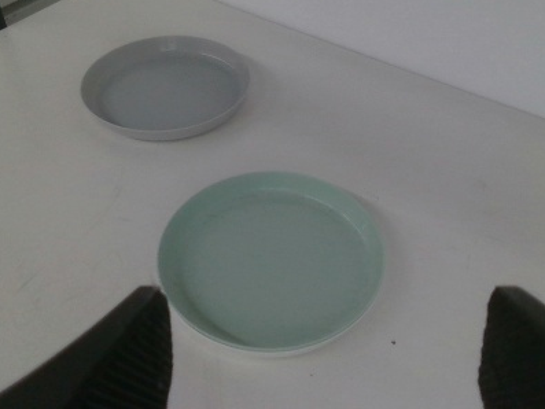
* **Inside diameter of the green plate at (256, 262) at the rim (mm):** 176
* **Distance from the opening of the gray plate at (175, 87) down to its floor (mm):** 17
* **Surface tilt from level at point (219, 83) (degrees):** 1
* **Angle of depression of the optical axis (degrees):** 46
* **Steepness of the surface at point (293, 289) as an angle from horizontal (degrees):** 0
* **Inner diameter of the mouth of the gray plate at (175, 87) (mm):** 173
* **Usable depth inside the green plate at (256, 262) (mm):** 14
